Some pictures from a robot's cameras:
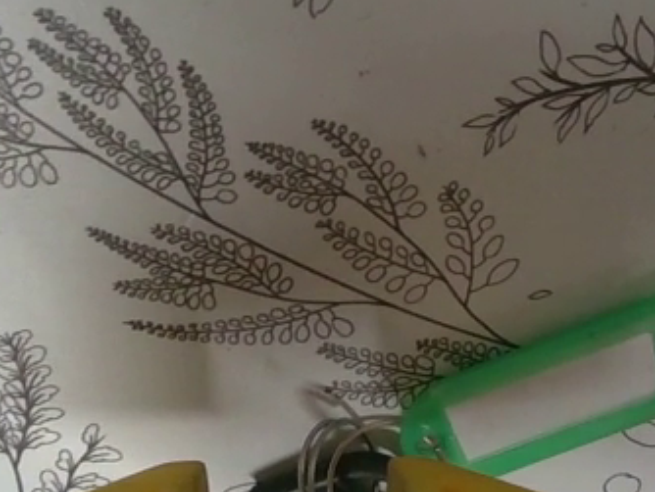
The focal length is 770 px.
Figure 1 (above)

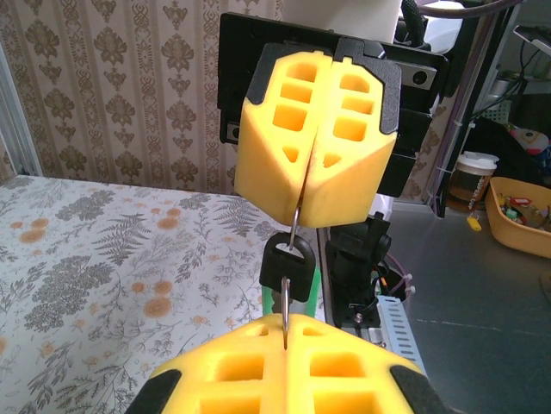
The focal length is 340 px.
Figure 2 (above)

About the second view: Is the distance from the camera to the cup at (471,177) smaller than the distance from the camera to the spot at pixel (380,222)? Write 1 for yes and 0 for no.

0

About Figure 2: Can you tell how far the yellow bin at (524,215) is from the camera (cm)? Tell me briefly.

80.6 centimeters, roughly.

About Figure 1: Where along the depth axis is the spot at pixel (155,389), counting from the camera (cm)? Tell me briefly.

Depth: 10.3 centimeters.

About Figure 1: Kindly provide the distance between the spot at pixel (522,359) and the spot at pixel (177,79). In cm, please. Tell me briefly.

It comes to 5.8 centimeters.

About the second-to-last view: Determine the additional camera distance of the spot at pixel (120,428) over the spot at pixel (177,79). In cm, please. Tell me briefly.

The spot at pixel (120,428) sits 2.3 centimeters further back.

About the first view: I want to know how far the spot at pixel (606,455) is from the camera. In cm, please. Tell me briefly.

About 12.0 centimeters from the camera.

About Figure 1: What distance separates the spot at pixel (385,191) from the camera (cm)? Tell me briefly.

9.3 centimeters.

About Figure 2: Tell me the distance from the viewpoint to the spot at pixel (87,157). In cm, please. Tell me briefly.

Around 83.3 centimeters.

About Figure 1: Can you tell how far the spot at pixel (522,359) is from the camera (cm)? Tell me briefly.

10.4 centimeters, roughly.

